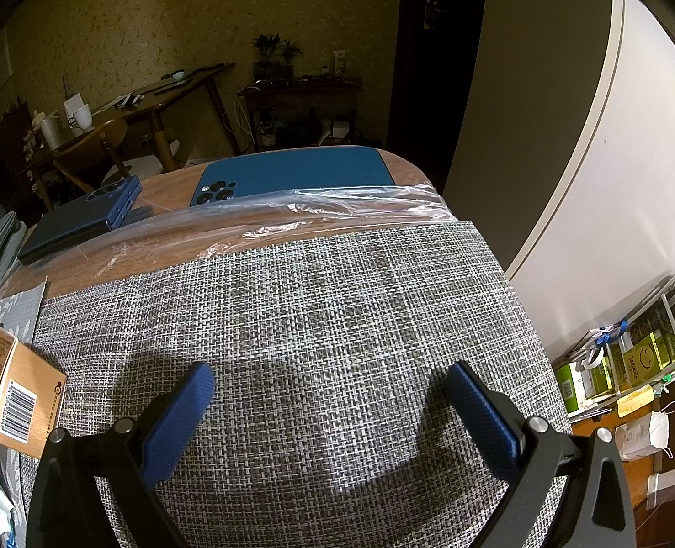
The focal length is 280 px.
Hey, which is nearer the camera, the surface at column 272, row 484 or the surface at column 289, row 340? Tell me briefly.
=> The nearer one is the surface at column 272, row 484.
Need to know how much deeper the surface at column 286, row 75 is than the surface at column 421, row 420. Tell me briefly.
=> Just about 105.7cm.
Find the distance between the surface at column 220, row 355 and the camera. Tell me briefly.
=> I'd say 10.9cm.
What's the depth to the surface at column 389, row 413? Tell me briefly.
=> 9.6cm or so.
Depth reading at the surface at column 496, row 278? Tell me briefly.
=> Its depth is about 13.8cm.
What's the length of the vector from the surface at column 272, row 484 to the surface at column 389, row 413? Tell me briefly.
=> About 5.2cm apart.
